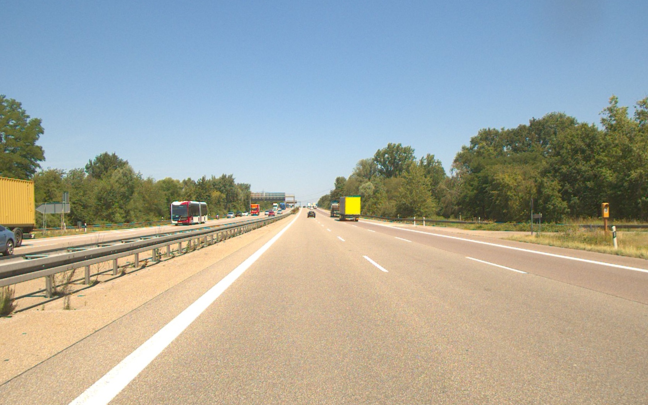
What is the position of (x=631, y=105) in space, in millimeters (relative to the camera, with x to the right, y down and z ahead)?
(34497, -10401, 70040)

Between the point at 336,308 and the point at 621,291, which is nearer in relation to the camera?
the point at 336,308

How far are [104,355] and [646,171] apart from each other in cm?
7306

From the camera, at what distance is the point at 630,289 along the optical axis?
13.0m

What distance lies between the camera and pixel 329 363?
247 inches

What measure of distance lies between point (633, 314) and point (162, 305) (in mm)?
7547

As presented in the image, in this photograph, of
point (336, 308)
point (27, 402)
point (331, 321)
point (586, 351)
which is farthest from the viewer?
point (336, 308)

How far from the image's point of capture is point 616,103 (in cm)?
7052

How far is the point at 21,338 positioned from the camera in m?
7.61

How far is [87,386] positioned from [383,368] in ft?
9.10

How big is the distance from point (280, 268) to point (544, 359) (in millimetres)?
11151

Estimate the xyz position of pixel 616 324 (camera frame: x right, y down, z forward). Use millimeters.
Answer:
(4187, 1672, 8919)

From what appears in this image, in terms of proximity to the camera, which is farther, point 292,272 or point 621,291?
point 292,272

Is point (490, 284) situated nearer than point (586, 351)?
No

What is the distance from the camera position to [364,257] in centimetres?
2161

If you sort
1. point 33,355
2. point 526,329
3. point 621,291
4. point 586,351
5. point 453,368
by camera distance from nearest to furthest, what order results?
point 453,368
point 33,355
point 586,351
point 526,329
point 621,291

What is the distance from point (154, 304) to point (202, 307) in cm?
86

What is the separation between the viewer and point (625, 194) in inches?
2886

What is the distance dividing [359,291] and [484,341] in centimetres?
490

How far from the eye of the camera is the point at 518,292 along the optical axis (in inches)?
486

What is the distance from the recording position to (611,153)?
72.3 m

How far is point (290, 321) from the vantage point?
8837 millimetres

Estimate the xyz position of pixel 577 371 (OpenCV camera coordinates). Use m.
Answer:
(2.49, 1.58, 6.11)
